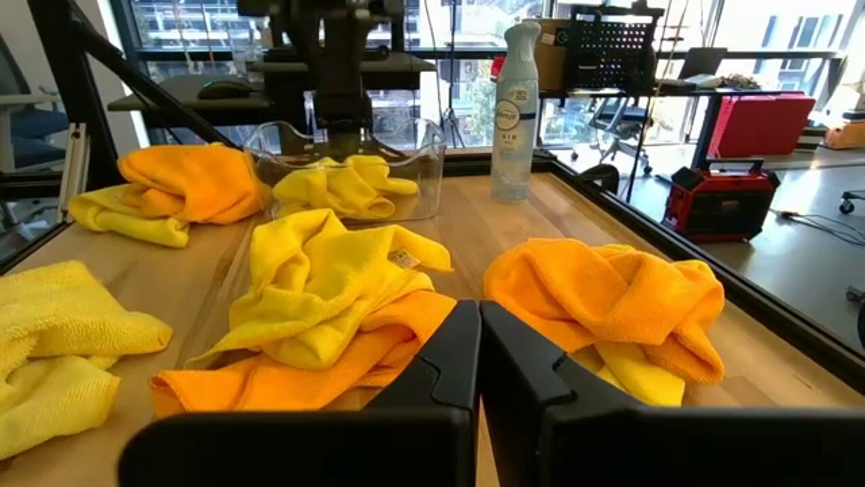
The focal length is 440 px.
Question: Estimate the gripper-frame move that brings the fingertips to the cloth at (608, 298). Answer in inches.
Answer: 4.7 right, 4.1 down, 8.3 forward

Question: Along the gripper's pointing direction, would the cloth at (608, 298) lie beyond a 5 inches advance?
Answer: yes

